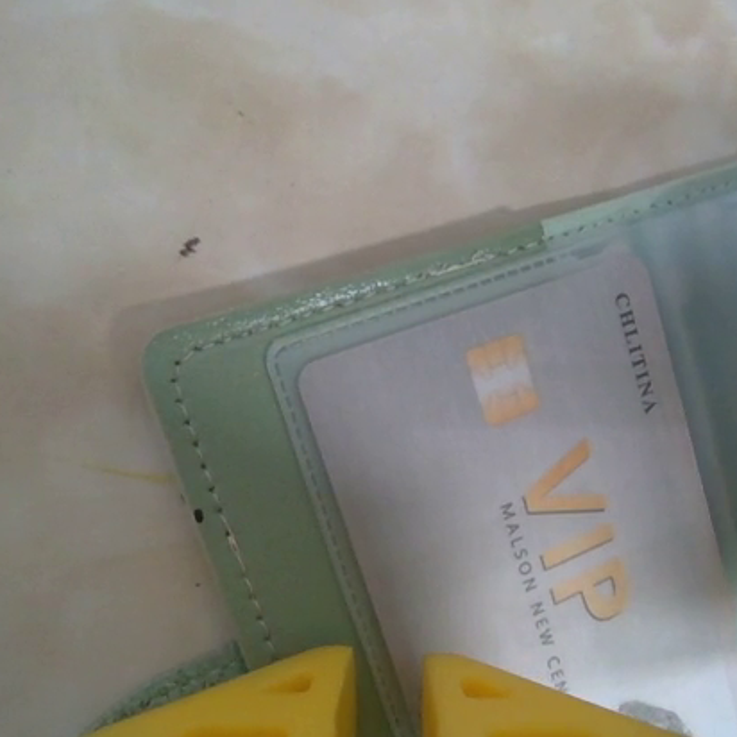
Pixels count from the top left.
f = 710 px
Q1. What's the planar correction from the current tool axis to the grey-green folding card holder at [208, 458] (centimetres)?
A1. 2.3 centimetres to the left, then 2.9 centimetres up.

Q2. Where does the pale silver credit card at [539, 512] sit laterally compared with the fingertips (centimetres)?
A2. 2.1 centimetres to the right.

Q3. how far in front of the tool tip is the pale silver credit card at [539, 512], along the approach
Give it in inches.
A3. Around 0.6 inches.

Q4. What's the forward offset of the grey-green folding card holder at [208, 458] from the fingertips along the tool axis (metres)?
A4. Around 0.009 metres.

